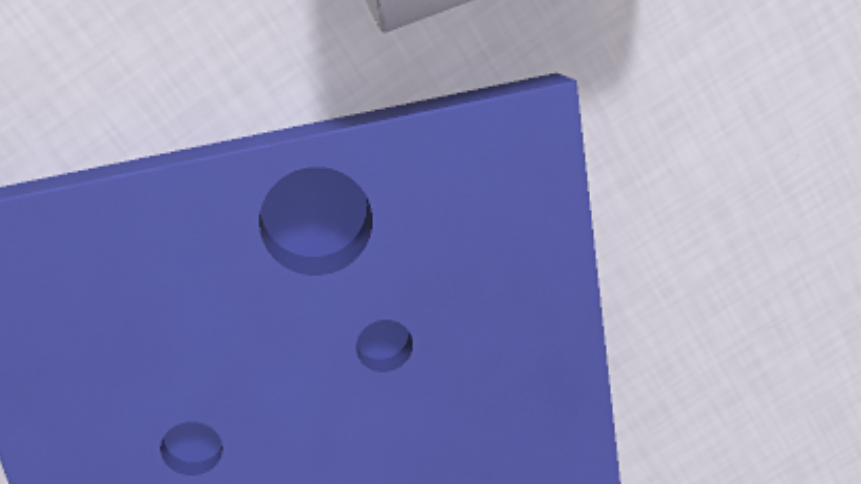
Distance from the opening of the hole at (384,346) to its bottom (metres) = 0.007 metres
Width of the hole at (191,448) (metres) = 0.013 metres
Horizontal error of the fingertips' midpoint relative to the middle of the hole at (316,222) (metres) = 0.037 metres
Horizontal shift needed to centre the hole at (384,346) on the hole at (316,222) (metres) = 0.032 metres
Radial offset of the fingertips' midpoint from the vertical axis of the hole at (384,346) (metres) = 0.020 metres
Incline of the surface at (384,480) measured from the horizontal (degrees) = 0°
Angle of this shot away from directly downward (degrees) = 21°
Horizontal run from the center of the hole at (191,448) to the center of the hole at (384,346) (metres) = 0.048 metres
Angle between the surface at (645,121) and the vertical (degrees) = 90°
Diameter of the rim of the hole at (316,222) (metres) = 0.023 metres
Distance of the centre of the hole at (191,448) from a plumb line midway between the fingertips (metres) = 0.028 metres
